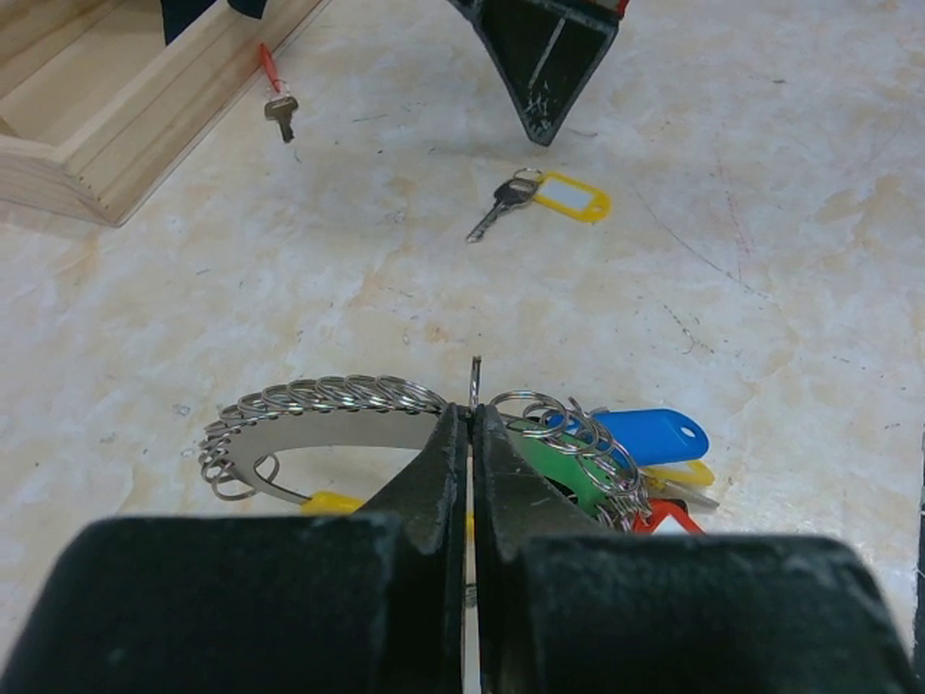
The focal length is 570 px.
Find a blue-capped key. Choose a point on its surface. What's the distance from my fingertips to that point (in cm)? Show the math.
Where the fingertips would meet: at (473, 420), depth ≈ 14.9 cm
Blue-capped key: at (659, 437), depth ≈ 17.9 cm
Ahead = object depth - fingertip depth = 17.9 - 14.9 = 3.0 cm
Right of the fingertips ≈ 5.9 cm
Down from the fingertips ≈ 0.9 cm
Straight-line distance = √(ahead² + right² + down²) = √(3.0² + 5.9² + 0.9²) = 6.7 cm
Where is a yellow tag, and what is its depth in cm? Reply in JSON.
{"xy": [560, 194], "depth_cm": 31.6}
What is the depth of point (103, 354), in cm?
30.5
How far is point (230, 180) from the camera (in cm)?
37.0
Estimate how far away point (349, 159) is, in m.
0.36
